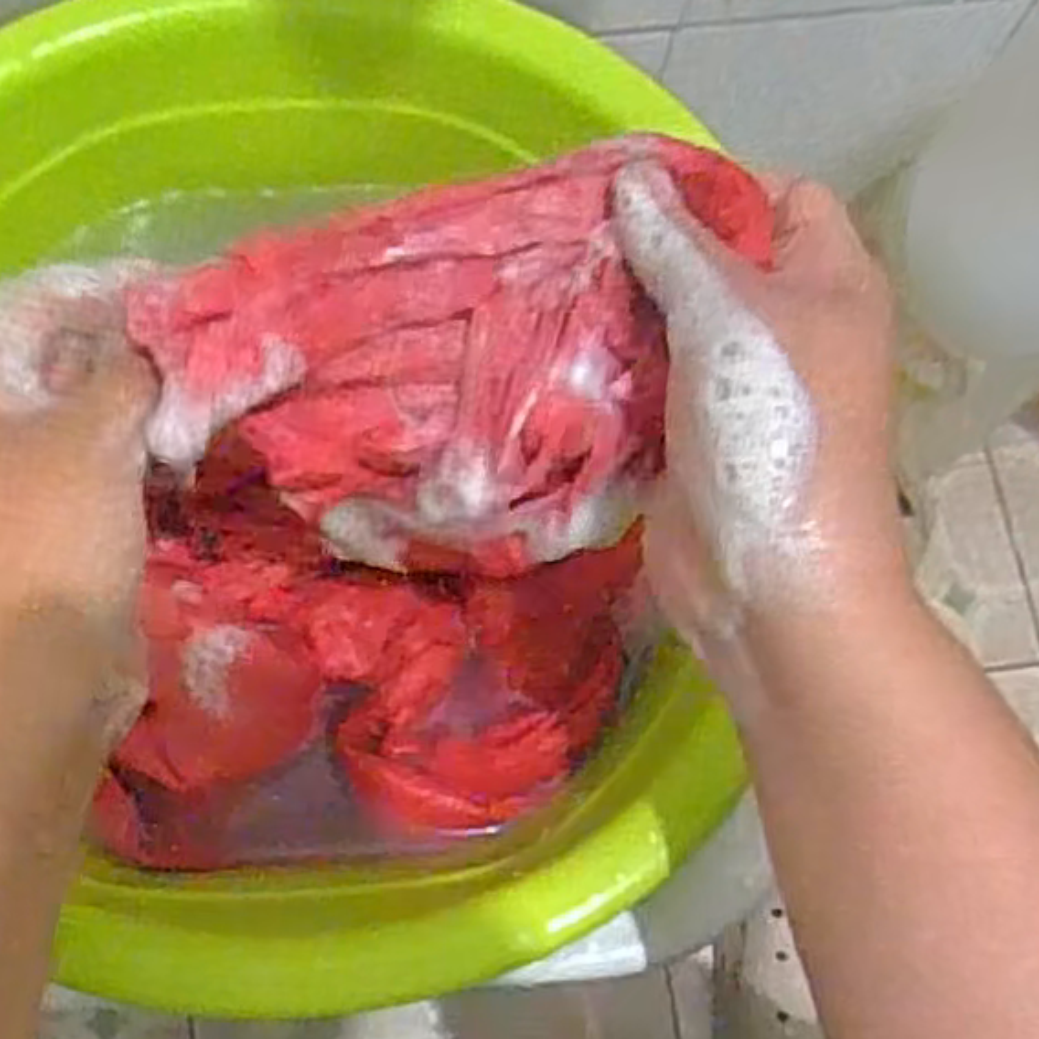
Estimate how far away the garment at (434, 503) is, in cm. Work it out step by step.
Endpoints: (434, 188), (434, 842)
Real size ≈ 19.2 cm
Apparent size = 842 − 188 = 654 px
Focal length ≈ 1240 px
Depth = focal length × real size ÷ apparent size = 1240 × 19.2 ÷ 654 = 36.4 cm
